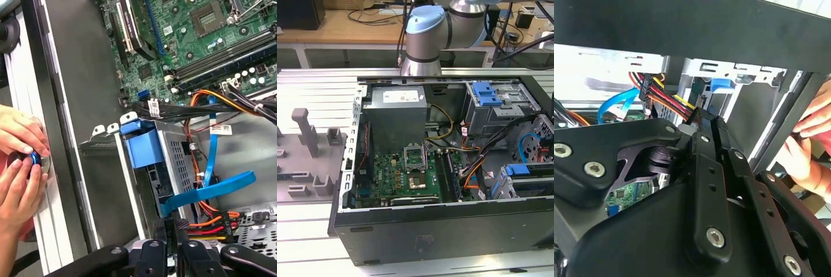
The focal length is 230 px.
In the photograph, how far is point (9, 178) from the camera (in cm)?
42.8

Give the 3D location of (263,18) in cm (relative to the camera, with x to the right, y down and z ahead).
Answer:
(15.8, -15.2, 27.7)

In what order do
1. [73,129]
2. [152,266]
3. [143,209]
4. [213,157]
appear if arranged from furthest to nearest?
[213,157]
[73,129]
[143,209]
[152,266]

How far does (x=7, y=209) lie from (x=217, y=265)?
1.442 ft

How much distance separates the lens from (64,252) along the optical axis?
0.455 meters

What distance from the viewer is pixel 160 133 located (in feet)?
0.656

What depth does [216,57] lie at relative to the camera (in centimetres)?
29.9

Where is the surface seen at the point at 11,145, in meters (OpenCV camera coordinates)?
(-0.239, 0.013, 0.447)

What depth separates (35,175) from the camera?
0.445 meters

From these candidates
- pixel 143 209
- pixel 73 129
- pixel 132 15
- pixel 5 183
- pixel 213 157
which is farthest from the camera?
pixel 5 183

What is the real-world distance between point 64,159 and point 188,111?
14.3 cm

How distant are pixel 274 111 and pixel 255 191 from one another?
12.3 centimetres

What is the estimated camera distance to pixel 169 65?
0.339m

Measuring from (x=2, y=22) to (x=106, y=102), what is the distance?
16.27 inches

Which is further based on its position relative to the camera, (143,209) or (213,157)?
(213,157)

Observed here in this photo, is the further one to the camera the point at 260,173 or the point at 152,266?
the point at 260,173

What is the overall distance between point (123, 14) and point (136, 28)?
0.097 ft

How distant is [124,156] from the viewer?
20.8 cm

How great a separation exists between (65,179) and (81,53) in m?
0.166

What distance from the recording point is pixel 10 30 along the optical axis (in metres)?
0.541

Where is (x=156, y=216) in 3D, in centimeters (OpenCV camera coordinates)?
(1.6, 6.6, 19.4)

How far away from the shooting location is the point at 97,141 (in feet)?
0.774

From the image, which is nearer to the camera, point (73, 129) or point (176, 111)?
point (73, 129)
